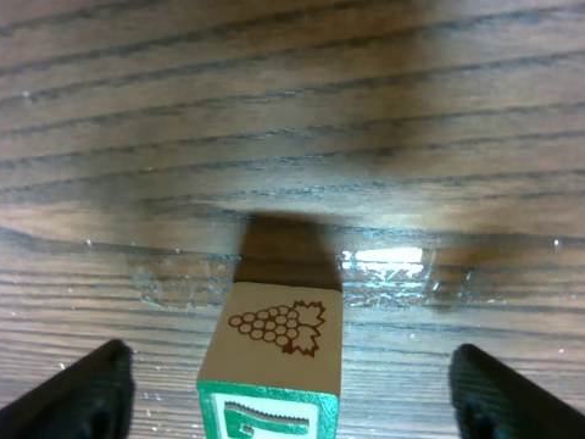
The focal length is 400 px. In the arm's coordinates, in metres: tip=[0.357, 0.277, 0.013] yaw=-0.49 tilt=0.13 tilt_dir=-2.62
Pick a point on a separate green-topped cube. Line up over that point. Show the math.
Separate green-topped cube: at (268, 384)
Spot straight below the gripper: (300, 363)
Offset right in the image ≈ -0.004 m
Offset up in the image ≈ 0.010 m (measured parallel to the ground, though from here the point appears below the landing spot)
Image right, in the arm's axes = (cos(yaw), sin(yaw)) = (cos(-0.49), sin(-0.49)) = (0.882, -0.471)
Image up, in the arm's axes = (-sin(yaw), cos(yaw)) = (0.471, 0.882)
Move = offset right × image right + offset up × image up = -0.004 × (0.882, -0.471) + 0.010 × (0.471, 0.882) = (0.001, 0.011) m
Goal = tip + move = (0.357, 0.277) + (0.001, 0.011) = (0.358, 0.288) m
Length of the move = √(0.001² + 0.011²) = 0.011 m
Lined up to begin with (within 0.02 m)? 0.011 < 0.02, so yes
